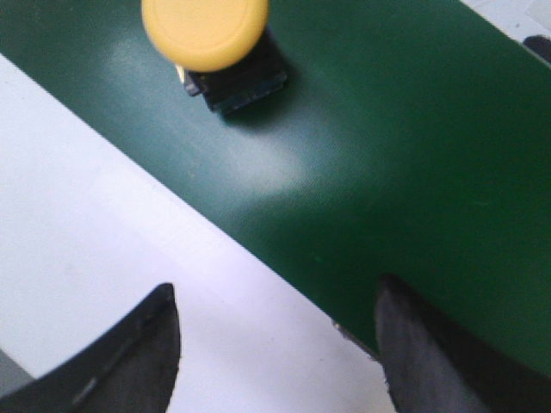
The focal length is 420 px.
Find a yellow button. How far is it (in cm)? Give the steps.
Pixel: (203, 34)
Edge pixels: (149, 35), (260, 35)
Apparent size = 260 - 149 = 111 px
True size ≈ 3.2 cm
Depth = focal length × true size / apparent size = 420 × 3.2 / 111 = 12.1 cm
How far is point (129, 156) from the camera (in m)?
0.200
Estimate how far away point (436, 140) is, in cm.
19.2
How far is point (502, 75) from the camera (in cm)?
19.1
